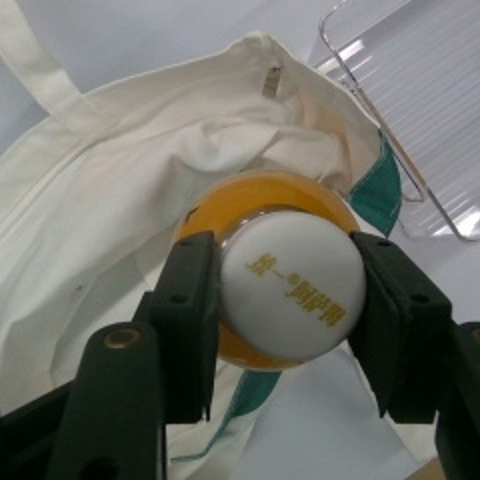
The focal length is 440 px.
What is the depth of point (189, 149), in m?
0.23
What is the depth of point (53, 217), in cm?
24.9
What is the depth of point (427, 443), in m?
0.26
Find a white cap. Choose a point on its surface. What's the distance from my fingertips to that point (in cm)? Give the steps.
Where the fingertips would meet: pixel (277, 268), depth ~ 11.4 cm
White cap: pixel (291, 275), depth ~ 9.0 cm
Ahead = object depth - fingertip depth = 9.0 - 11.4 = -2.4 cm
Right of the fingertips ~ 0.1 cm
Down from the fingertips ~ 0.0 cm
Total distance = sqrt(ahead**2 + right**2 + down**2) = sqrt((-2.4)**2 + 0.1**2 + 0.0**2) = 2.4 cm
